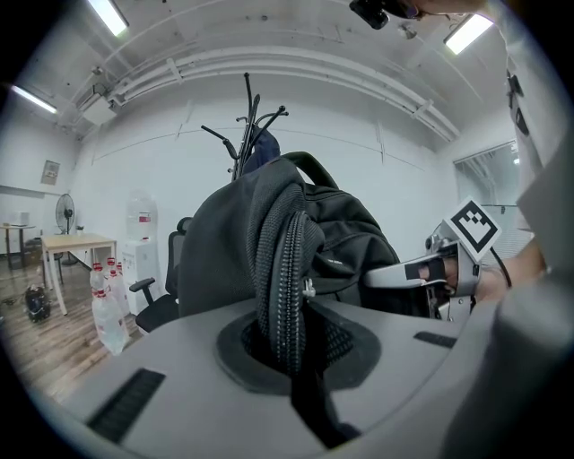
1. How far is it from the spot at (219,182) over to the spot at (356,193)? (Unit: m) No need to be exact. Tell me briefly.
I'd say 1.4 meters.
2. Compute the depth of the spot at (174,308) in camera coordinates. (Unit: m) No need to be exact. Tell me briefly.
0.7 meters or so.
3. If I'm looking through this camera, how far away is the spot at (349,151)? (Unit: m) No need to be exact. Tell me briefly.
I'd estimate 1.3 meters.
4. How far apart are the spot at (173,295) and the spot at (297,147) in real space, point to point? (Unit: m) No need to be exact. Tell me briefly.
It comes to 1.8 meters.
